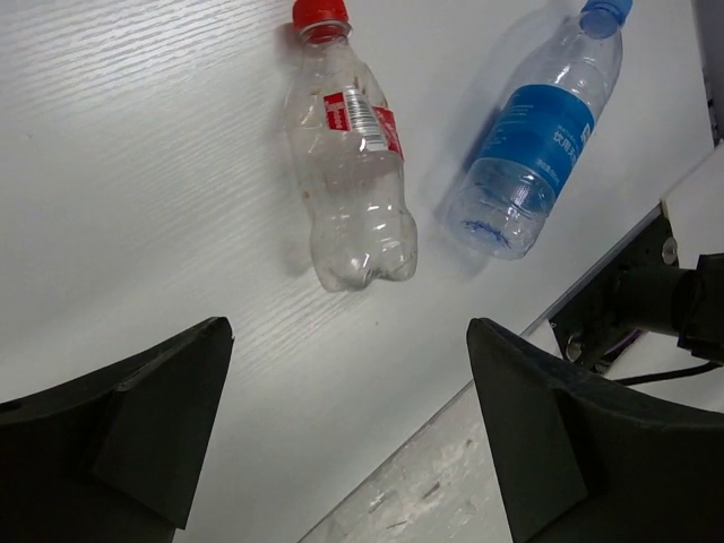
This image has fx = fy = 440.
Input: If this photo were mirrored horizontally, on which side of the blue-labelled bottle seen at [499, 212] would the gripper appear, right or left?
Output: Right
Input: Which half, top or bottom, does the blue-labelled bottle seen at [499, 212] occupy after the frame is given a three-quarter turn anticlockwise?
Output: Bottom
Input: When the blue label seen at [544, 127] is dragged toward the photo's centre, which side of it leads, right or left?
Output: Left
